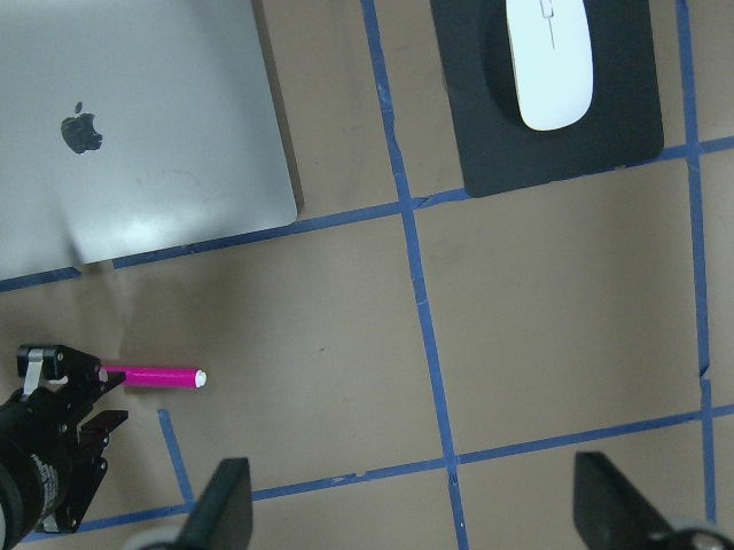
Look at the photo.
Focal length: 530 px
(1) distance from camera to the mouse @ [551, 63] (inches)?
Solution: 15.7 inches
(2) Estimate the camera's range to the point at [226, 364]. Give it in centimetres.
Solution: 46.9 centimetres
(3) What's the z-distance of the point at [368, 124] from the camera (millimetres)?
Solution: 426 millimetres
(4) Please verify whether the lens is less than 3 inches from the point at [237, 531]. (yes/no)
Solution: no
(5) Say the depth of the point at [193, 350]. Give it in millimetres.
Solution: 466 millimetres
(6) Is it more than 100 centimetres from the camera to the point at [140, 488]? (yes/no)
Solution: no
